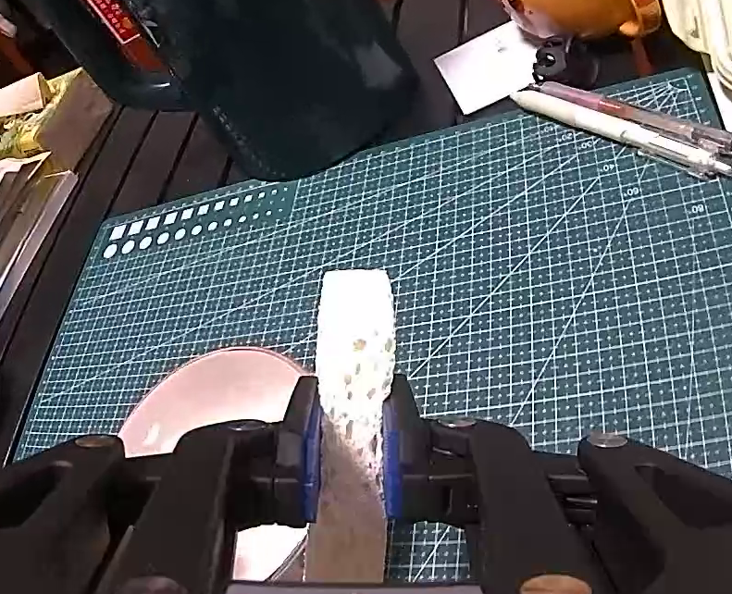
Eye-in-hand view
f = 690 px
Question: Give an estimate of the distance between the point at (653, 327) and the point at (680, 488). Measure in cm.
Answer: 21.7 centimeters

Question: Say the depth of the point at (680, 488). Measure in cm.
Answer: 7.5 centimeters

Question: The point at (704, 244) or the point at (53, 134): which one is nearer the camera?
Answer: the point at (704, 244)

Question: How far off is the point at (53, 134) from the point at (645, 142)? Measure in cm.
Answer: 50.9 centimeters

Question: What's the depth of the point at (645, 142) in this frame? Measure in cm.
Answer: 32.1 centimeters

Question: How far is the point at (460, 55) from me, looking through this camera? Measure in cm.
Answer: 44.2 centimeters

